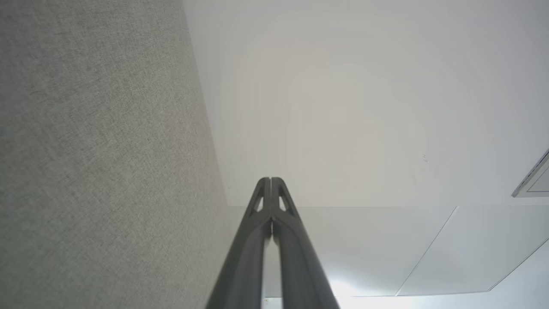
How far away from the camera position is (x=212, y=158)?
40.3 centimetres

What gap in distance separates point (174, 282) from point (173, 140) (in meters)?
0.172

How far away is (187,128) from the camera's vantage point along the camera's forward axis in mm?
290

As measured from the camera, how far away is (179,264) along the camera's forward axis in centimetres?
26.0

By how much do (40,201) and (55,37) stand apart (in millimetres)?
97

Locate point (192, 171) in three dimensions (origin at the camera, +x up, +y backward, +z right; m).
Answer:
(-0.035, -0.302, -0.116)

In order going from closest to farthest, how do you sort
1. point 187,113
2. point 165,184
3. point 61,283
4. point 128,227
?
1. point 61,283
2. point 128,227
3. point 165,184
4. point 187,113

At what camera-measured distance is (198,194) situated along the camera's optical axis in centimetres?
32.1

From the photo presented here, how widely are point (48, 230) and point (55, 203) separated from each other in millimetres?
16

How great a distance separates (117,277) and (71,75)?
15.6 cm

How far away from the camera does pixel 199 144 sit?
0.335 m

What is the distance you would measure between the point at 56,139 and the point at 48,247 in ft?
0.209

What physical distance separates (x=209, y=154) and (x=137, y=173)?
19.9cm

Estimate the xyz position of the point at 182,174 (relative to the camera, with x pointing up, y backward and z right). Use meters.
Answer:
(-0.035, -0.269, -0.117)

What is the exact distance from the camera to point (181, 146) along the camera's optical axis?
269 millimetres

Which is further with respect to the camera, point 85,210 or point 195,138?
point 195,138

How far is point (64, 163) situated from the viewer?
124 mm

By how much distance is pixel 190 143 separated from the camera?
299mm

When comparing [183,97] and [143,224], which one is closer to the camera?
[143,224]

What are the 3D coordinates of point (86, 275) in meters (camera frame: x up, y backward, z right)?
(-0.090, -0.137, -0.129)

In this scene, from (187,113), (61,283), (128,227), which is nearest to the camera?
(61,283)

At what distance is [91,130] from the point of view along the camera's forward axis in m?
0.143
